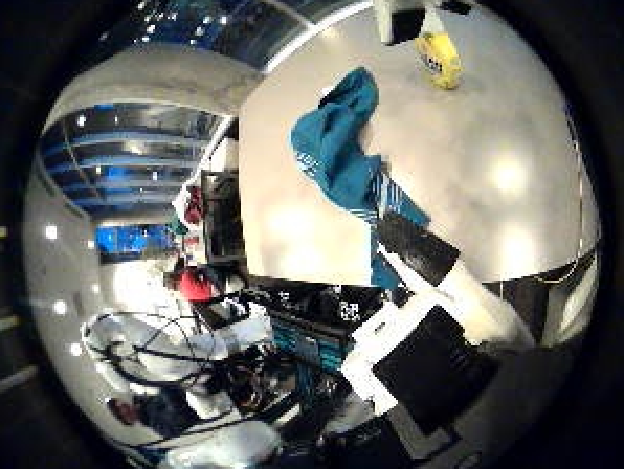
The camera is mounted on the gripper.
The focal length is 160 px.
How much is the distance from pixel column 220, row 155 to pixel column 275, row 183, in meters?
roughly 1.896 meters

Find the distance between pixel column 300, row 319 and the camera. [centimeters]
roughly 40.1 centimeters

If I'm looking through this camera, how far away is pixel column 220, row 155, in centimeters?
roughly 180.6 centimeters

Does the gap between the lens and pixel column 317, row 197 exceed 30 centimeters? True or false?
true

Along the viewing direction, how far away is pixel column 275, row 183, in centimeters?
roughly 52.3 centimeters

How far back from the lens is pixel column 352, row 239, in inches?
roughly 13.8 inches

